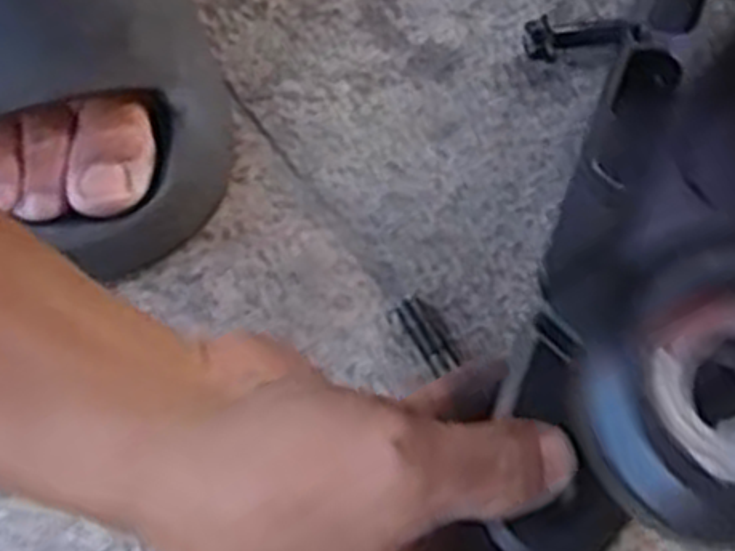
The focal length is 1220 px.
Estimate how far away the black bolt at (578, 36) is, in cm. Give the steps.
Endpoints: (522, 38), (632, 38)
True size: about 4.3 cm
Size in pixels = 632 - 522 = 110 px
Depth = focal length * true size / size in pixels = 1220 * 4.3 / 110 = 47.7 cm
